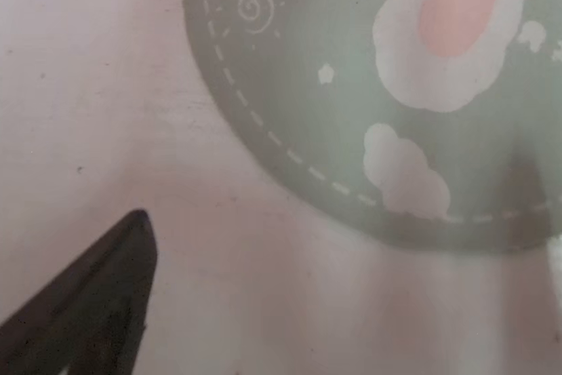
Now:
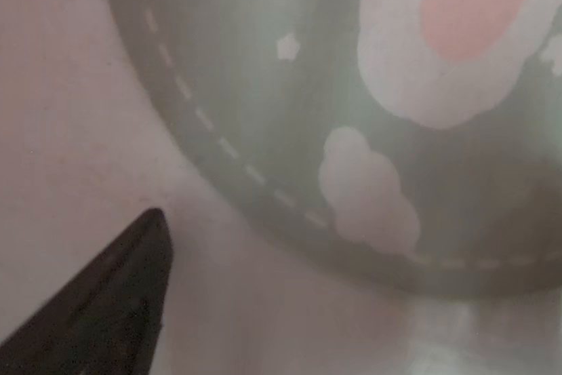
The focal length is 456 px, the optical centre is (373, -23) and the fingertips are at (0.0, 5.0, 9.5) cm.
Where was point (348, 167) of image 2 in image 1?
[384, 154]
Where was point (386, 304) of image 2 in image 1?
[430, 262]
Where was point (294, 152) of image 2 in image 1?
[342, 150]
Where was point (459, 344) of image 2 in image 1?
[496, 288]
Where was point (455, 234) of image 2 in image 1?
[479, 194]
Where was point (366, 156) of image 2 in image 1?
[397, 144]
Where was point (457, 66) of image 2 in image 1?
[455, 61]
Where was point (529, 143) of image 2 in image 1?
[524, 109]
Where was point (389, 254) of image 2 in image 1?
[429, 218]
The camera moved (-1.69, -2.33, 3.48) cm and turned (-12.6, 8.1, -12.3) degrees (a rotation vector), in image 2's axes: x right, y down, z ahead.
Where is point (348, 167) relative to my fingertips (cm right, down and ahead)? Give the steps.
Match in image 1: (384, 154)
Lens distortion: small
Without the rotation = (384, 154) rotated by (12.6, -8.1, 12.3) degrees = (295, 40)
Parallax in y = 40 − 167 = -127 px
Pixels from centre = 40 − (-23) = 63 px
Depth = (focal length × move down − pixels from centre × move ahead) ÷ parallax = (456 × (-2.33) − 63 × 3.48) ÷ (-127) = (-1062.48 − 219.24) ÷ (-127) = -1281.72 ÷ (-127) = 10.1 cm
Right of the camera ≈ -0.6 cm
Down from the camera ≈ 3.9 cm
Offset = (right, down, depth) − fingertips = (-0.6, 3.9, 10.1) − (0.0, 5.0, 9.5) = (-0.6, -1.1, 0.6) cm
Would closing now pinch that exact spot? maybe
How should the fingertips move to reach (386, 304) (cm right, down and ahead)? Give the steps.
Match in image 1: (430, 262)
Lens distortion: small
Without the rotation = (430, 262) rotated by (12.6, -8.1, 12.3) degrees = (317, 137)
Parallax in y = 137 − 304 = -167 px
Pixels from centre = 137 − (-23) = 160 px
Depth = (focal length × move down − pixels from centre × move ahead) ÷ parallax = (456 × (-2.33) − 160 × 3.48) ÷ (-167) = (-1062.48 − 556.8) ÷ (-167) = -1619.28 ÷ (-167) = 9.7 cm
Right of the camera ≈ 0.3 cm
Down from the camera ≈ 6.5 cm
Offset = (right, down, depth) − fingertips = (0.3, 6.5, 9.7) − (0.0, 5.0, 9.5) = (0.3, 1.5, 0.2) cm
Would closing now pinch that exact spot? maybe
